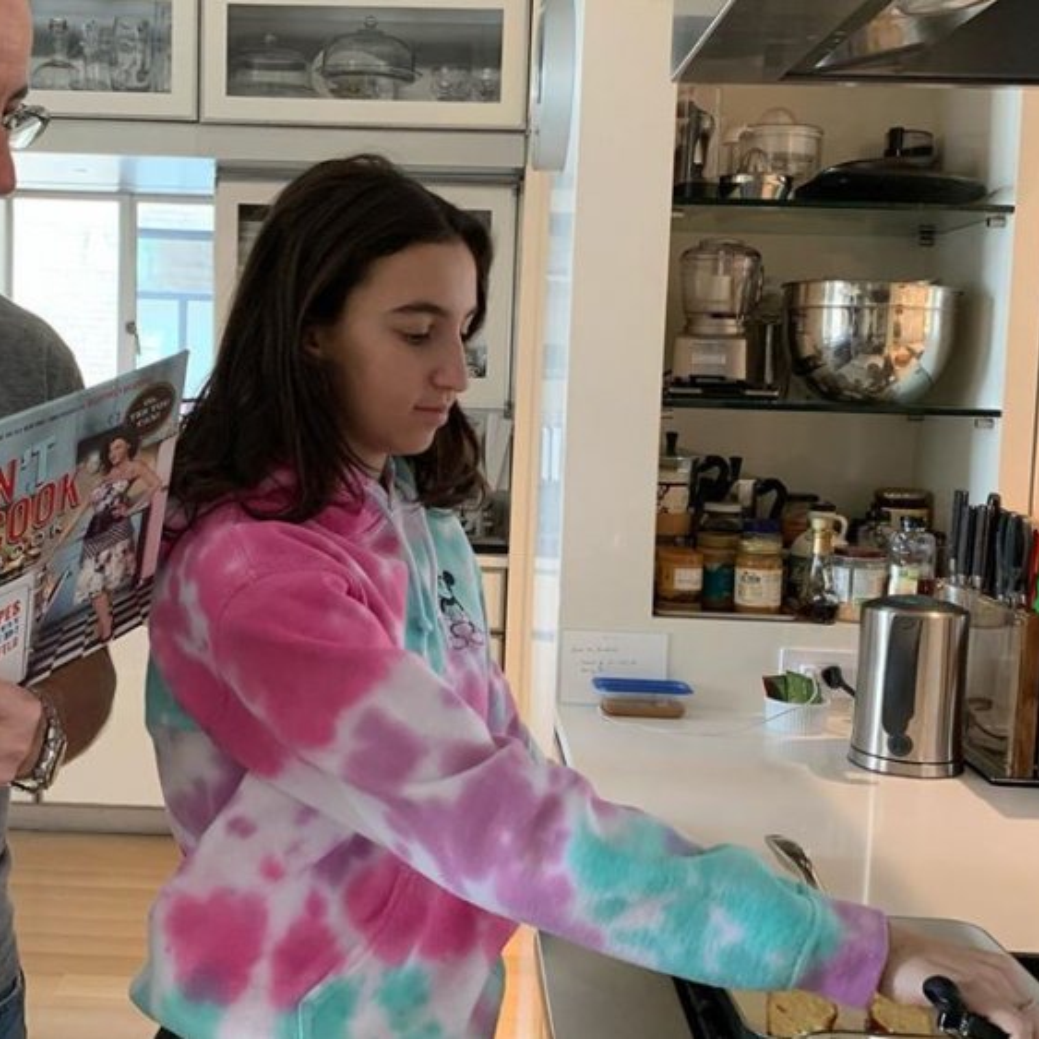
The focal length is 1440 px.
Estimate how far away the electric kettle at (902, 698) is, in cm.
171.2
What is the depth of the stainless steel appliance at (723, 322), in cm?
205.5
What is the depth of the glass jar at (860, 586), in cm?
205.9
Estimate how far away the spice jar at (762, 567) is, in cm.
207.8
